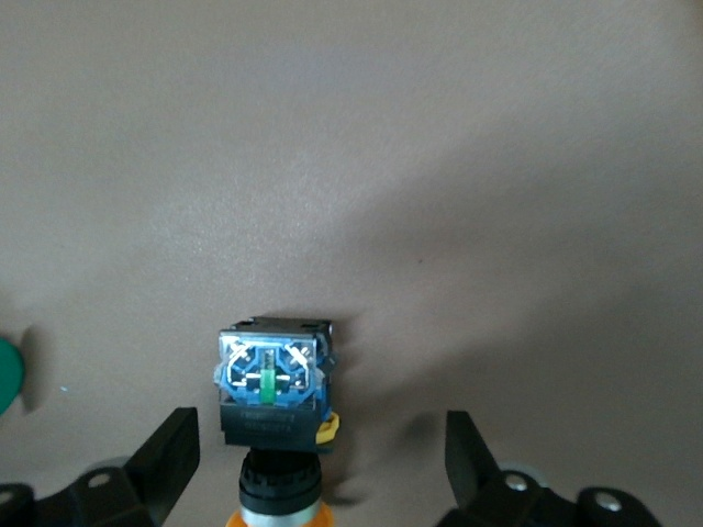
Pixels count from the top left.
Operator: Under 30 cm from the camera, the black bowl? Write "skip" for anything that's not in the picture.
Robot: skip
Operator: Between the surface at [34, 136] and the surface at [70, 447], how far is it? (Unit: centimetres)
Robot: 13.0 cm
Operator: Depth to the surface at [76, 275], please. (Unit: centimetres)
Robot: 17.2 cm
